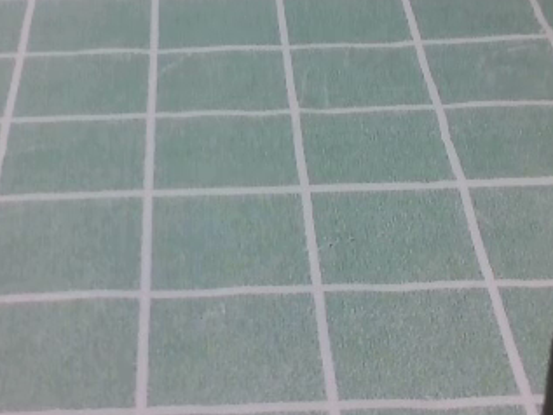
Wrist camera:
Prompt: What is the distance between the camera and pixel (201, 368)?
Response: 28.9 cm

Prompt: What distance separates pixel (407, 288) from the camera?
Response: 31.3 cm

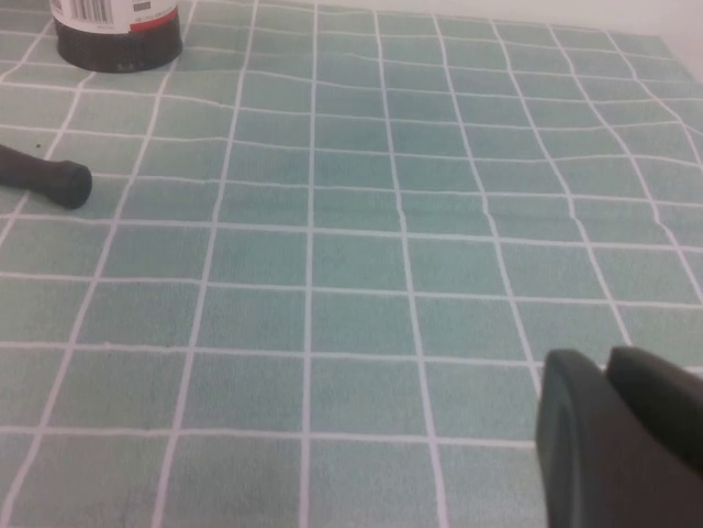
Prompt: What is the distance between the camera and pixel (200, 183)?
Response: 38.0 cm

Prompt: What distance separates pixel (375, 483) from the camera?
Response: 24.6 cm

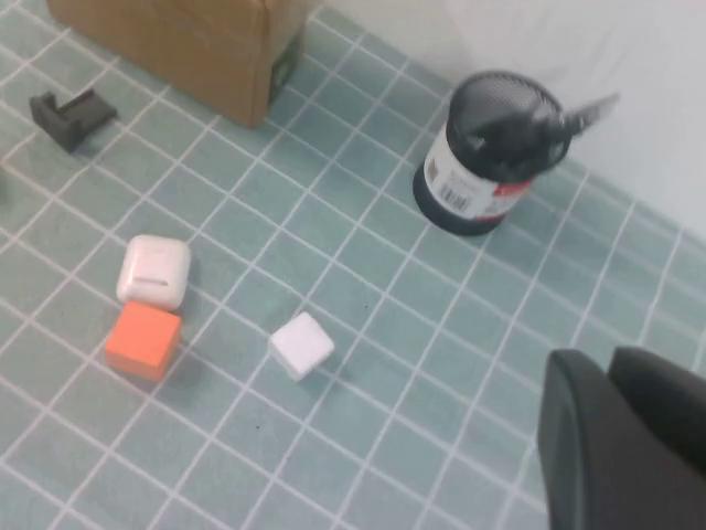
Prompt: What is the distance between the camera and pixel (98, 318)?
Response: 52.8 cm

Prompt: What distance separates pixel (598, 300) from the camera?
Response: 65.5 cm

